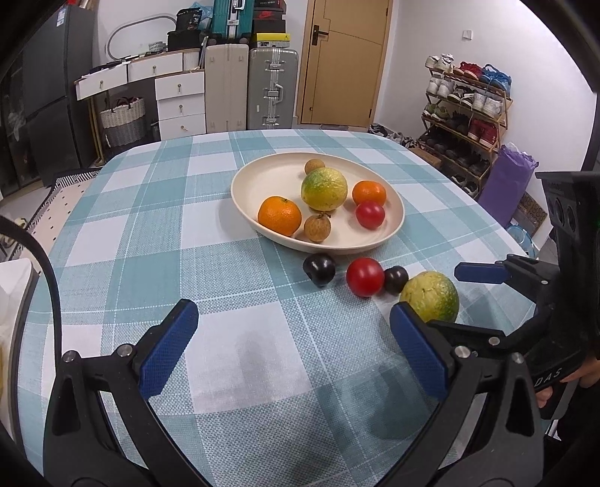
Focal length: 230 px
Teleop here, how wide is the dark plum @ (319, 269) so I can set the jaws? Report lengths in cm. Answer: 3.1cm
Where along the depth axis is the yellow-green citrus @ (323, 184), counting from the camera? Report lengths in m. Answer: 0.282m
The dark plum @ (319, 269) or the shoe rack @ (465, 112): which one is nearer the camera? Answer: The dark plum
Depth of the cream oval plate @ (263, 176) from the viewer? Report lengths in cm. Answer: 36.5cm
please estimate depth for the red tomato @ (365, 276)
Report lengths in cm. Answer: 21.0cm
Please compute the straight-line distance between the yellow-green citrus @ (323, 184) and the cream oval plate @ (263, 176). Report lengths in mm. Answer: 124mm
